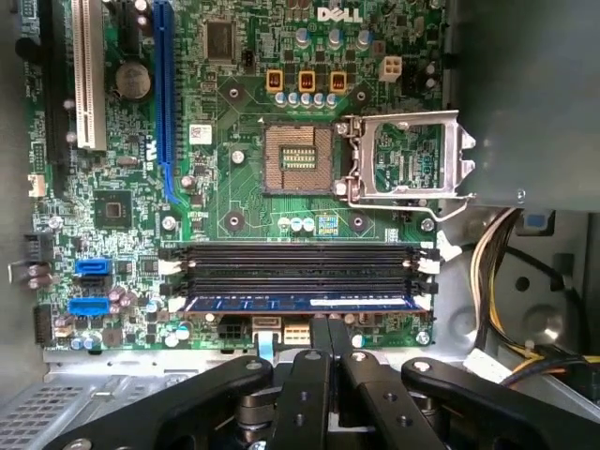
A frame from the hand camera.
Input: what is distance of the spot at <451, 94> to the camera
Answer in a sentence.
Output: In camera coordinates, the spot at <451, 94> has a depth of 0.228 m.
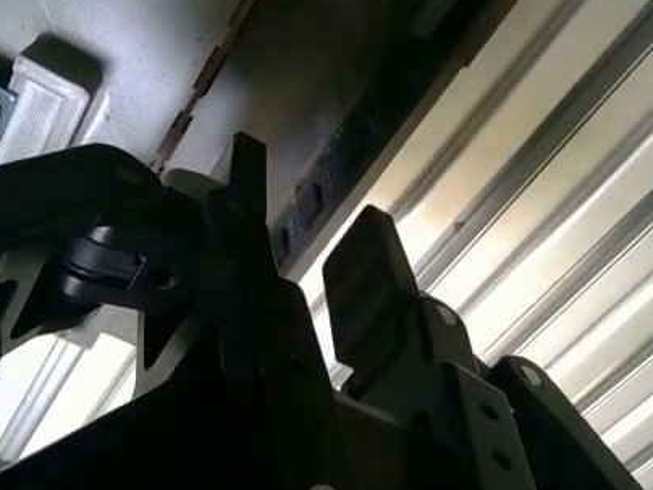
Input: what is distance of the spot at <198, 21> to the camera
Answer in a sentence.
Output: In camera coordinates, the spot at <198, 21> has a depth of 0.142 m.
